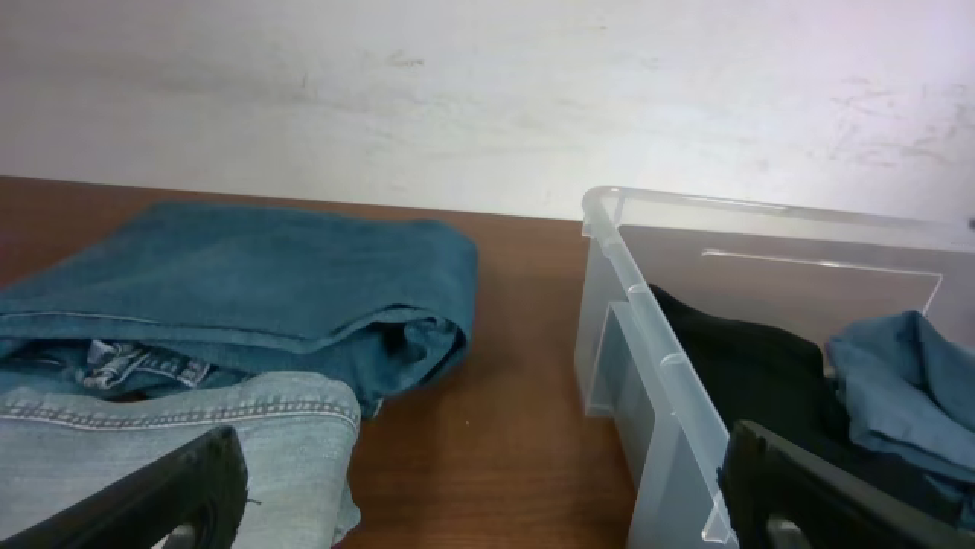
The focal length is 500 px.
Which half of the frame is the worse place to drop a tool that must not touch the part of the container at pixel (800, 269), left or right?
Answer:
right
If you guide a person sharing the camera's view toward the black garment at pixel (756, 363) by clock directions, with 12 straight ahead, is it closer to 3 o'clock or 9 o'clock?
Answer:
3 o'clock
